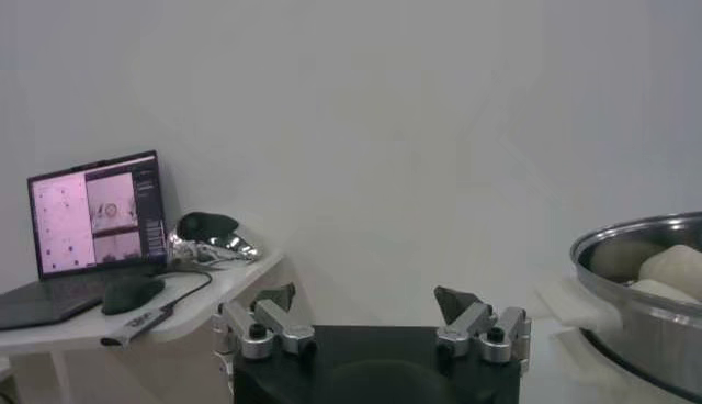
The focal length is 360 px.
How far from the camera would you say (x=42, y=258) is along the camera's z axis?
0.855 metres

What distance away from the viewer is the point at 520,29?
63.6 centimetres

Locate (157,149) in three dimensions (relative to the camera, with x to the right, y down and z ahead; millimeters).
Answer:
(-436, -120, 801)

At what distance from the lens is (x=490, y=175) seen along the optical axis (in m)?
0.676

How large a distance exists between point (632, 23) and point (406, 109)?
15.60 inches

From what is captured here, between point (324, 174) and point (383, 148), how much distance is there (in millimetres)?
130

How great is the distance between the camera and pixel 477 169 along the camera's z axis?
680 millimetres

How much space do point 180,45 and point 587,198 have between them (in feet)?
2.832

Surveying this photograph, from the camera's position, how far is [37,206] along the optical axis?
852 mm

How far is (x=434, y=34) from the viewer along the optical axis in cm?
66.4

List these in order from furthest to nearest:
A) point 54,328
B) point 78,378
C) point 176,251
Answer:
point 78,378 > point 176,251 > point 54,328

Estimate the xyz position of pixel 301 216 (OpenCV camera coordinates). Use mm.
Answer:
(-108, 28, 756)

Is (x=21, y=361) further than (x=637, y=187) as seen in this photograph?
Yes

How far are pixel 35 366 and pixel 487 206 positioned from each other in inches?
46.74

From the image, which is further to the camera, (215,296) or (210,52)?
(210,52)

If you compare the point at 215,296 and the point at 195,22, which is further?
the point at 195,22

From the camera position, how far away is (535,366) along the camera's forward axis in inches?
21.70

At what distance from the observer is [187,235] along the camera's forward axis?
28.01 inches

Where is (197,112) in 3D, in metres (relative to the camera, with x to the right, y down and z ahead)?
(-0.333, -0.195, 0.772)

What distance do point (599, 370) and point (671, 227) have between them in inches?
8.84

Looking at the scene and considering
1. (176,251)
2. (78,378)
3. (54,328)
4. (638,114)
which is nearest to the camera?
(54,328)

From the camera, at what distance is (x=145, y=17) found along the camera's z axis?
0.768 metres

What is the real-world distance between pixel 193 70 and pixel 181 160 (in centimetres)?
19.4
